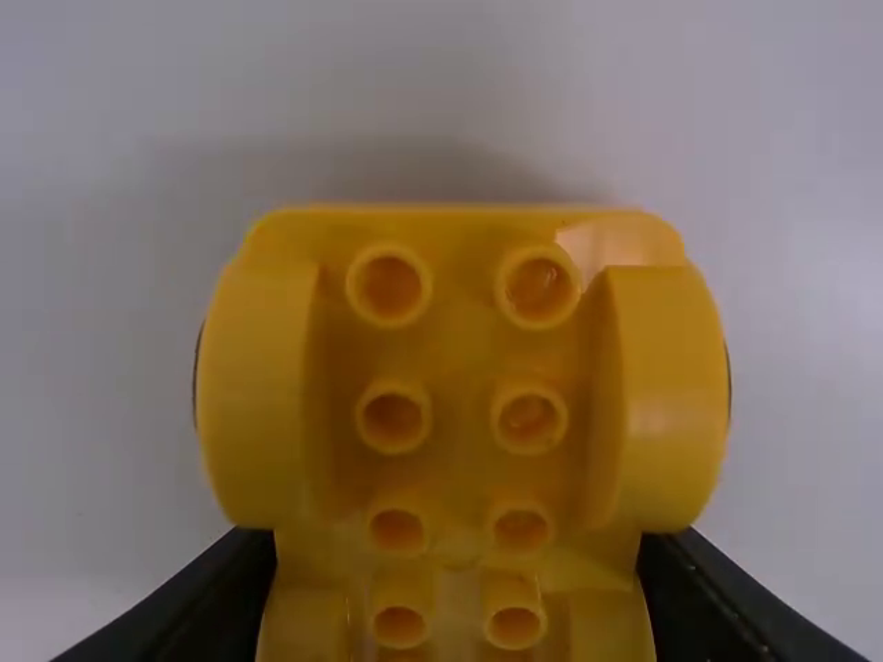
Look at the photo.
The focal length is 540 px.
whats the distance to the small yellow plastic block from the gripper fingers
approx. 3.9 cm
